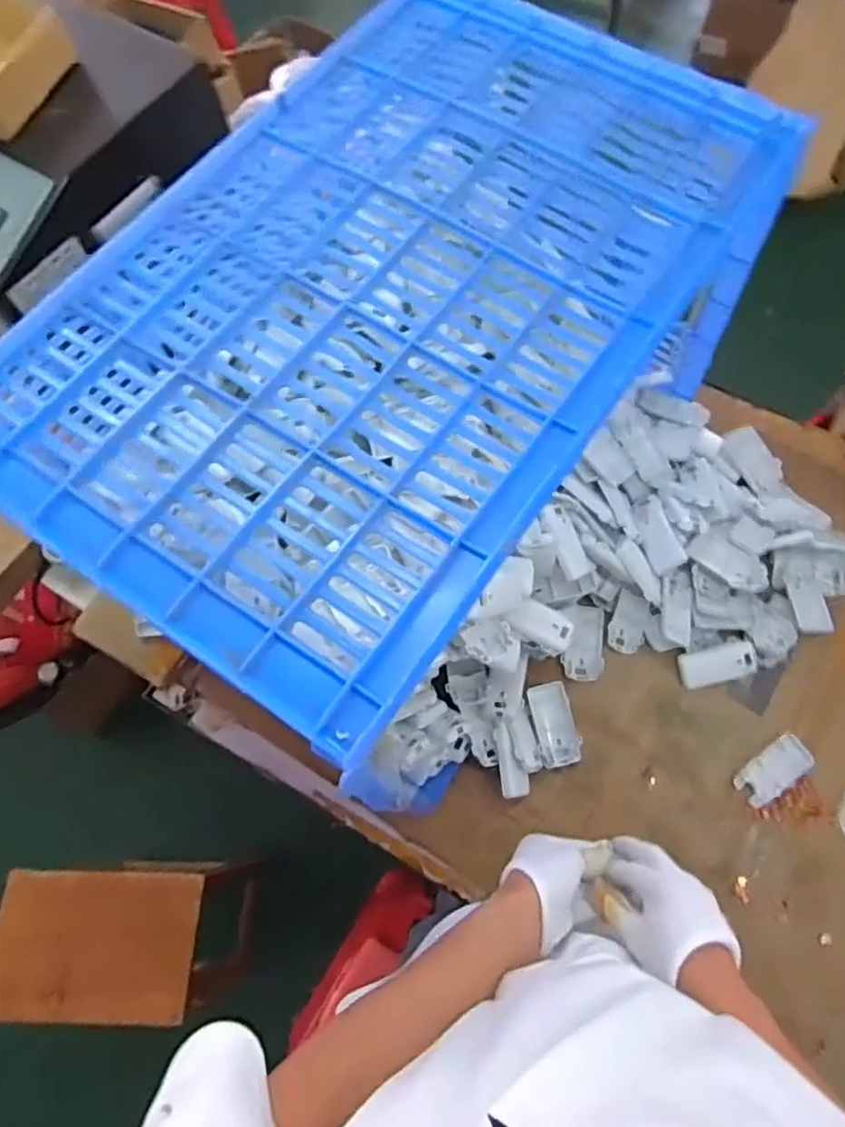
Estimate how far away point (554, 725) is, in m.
0.821
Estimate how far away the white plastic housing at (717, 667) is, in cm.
84.9
